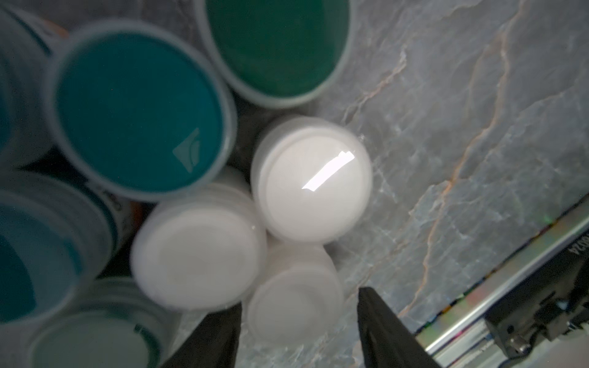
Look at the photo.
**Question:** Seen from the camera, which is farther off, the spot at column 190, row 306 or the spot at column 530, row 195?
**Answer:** The spot at column 530, row 195.

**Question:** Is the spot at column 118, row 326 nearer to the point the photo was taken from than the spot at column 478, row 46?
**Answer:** Yes.

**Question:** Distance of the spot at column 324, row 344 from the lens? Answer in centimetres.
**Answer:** Around 12.7 centimeters.

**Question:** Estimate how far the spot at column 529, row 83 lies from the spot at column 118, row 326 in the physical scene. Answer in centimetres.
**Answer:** Around 18.5 centimeters.

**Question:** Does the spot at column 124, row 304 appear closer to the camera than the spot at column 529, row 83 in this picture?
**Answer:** Yes.

